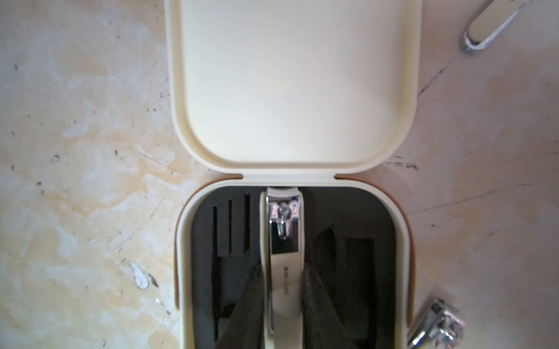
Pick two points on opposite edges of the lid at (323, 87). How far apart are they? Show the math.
Actual size ≈ 12.6 cm
Edges: (171, 87), (416, 87)
Apparent size = 416 - 171 = 245 px
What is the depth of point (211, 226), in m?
0.100
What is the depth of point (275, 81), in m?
0.093
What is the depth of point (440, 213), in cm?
10.3
